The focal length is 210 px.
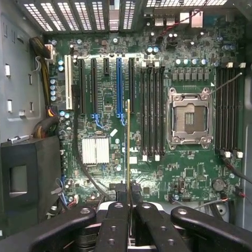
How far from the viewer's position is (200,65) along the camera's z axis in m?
0.347

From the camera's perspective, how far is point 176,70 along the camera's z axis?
1.134 feet

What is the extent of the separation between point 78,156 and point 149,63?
0.191 metres

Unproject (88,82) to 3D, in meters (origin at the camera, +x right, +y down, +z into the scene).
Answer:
(-0.061, -0.072, 0.340)

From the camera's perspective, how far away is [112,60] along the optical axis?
34.0 cm

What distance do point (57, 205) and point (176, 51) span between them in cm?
31.0

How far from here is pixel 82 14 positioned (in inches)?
10.70

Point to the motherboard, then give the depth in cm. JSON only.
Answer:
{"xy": [109, 100], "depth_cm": 34.4}

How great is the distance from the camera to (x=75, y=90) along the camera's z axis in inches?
12.62

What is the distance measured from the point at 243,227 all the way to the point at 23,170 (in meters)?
0.370

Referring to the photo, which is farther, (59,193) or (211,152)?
(211,152)

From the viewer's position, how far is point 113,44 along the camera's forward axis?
0.339m

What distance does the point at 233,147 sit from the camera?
0.355 metres

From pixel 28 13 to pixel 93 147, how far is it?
0.693ft

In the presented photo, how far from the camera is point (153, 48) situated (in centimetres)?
34.1

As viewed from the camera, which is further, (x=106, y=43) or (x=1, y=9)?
(x=106, y=43)

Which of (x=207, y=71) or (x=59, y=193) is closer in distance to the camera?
(x=59, y=193)

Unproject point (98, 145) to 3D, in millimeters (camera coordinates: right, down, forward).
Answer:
(-46, 33, 340)
